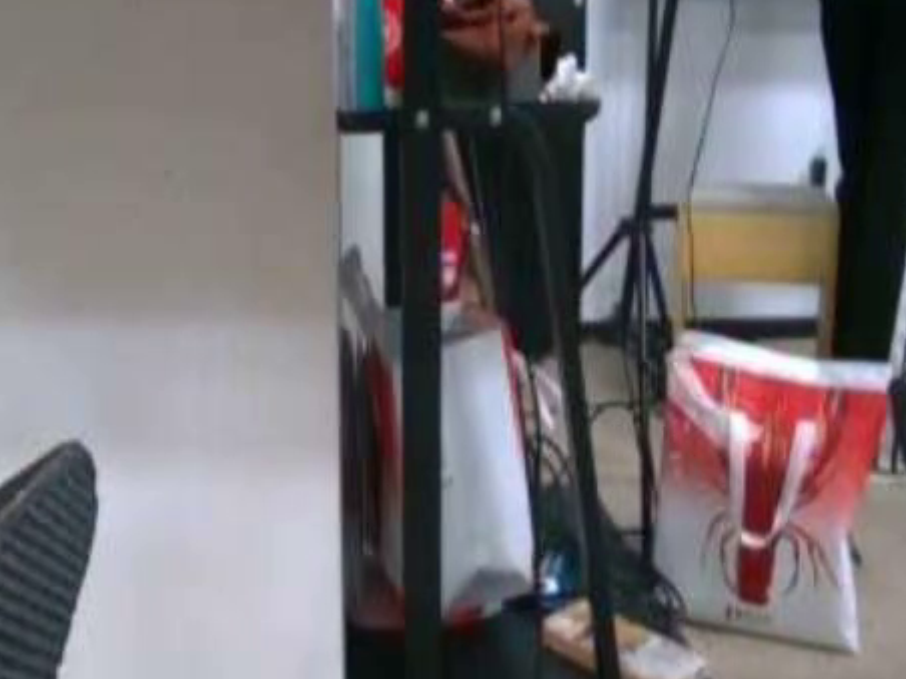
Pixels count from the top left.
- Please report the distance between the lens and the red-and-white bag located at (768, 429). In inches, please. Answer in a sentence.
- The camera is separated from the red-and-white bag located at (768, 429) by 52.9 in.
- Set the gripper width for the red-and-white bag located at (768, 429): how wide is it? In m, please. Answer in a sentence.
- The real-world width of the red-and-white bag located at (768, 429) is close to 0.260 m.
